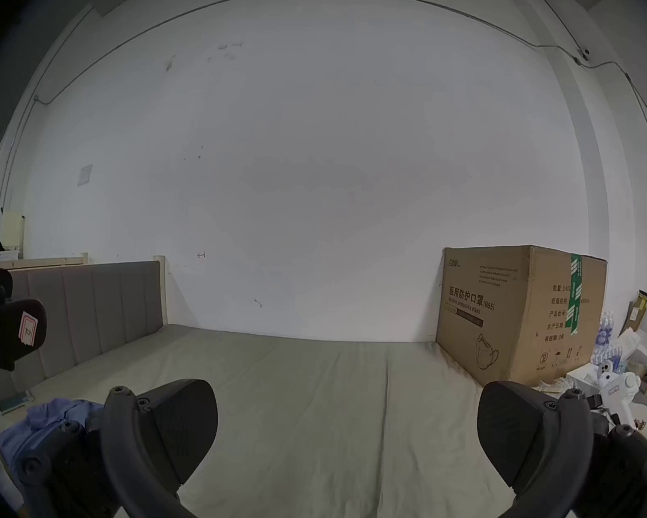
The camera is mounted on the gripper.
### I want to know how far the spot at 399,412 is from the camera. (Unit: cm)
52.3 cm

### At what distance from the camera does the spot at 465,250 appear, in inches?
34.7 in

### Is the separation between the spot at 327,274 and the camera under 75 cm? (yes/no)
No

